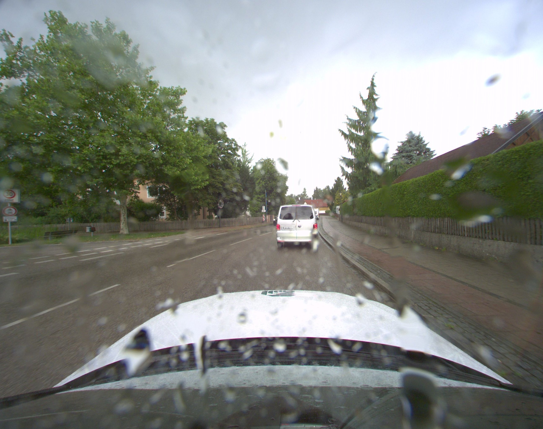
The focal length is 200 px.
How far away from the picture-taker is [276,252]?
27.1 ft

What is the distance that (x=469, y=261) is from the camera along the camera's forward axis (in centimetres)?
507

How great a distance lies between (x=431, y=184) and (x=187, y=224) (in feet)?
66.3

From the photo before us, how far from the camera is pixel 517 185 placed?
440cm

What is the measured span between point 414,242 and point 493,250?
123 inches

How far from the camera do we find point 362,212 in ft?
50.6

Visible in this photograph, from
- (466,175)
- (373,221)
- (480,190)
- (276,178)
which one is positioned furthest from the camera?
(276,178)

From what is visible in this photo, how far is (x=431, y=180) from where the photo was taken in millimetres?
7220

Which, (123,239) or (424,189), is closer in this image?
(424,189)

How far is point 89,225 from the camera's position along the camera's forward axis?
20732mm

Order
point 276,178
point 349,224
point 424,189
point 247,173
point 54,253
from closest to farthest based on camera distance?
point 424,189 < point 54,253 < point 349,224 < point 247,173 < point 276,178

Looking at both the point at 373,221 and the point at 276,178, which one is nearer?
the point at 373,221

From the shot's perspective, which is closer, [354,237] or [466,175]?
[466,175]

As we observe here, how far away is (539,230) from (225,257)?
7972mm

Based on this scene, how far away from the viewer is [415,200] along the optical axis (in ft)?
26.9

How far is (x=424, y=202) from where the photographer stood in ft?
25.0

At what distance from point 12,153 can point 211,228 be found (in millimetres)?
14008

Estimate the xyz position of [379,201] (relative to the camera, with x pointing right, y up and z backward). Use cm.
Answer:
(594, 68, -1161)

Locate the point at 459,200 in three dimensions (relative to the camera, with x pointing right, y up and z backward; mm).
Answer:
(5436, 387, -6012)

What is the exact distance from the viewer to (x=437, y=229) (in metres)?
7.09

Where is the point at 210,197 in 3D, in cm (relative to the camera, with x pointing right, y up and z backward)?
(-632, 149, -1978)

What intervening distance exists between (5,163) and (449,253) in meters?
19.9

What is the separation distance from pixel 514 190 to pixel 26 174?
2495 centimetres
